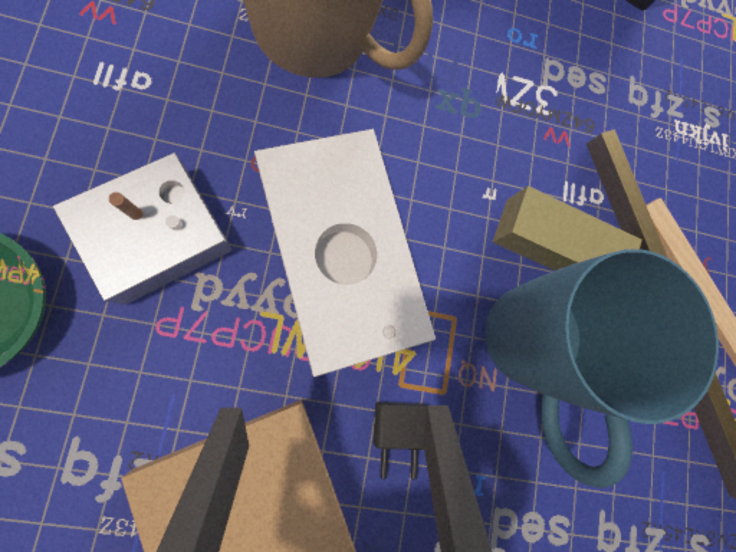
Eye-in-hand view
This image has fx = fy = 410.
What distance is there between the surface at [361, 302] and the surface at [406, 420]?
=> Approximately 77 mm
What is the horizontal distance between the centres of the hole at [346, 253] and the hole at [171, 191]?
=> Approximately 105 mm
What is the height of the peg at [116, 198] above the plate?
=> Approximately 25 mm
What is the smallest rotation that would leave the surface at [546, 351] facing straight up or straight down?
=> Approximately 88 deg
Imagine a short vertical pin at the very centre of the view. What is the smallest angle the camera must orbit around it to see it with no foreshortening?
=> Approximately 77 deg
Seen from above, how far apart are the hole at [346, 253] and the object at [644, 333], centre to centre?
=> Approximately 141 mm
